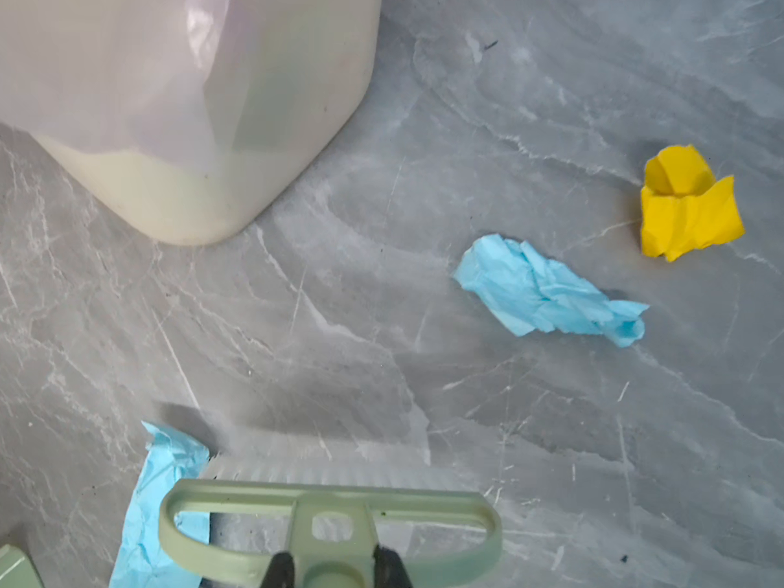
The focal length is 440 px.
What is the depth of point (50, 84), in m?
0.098
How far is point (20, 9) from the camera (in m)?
0.079
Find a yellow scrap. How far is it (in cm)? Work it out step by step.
Location: (687, 208)
Endpoints: (674, 146), (695, 248)
Apparent size = sqrt((695 - 674)^2 + (248 - 146)^2) = 104 px
Physical size: about 5.2 cm
Distance = focal length * physical size / apparent size = 440 * 5.2 / 104 = 22.0 cm
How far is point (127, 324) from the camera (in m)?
0.240
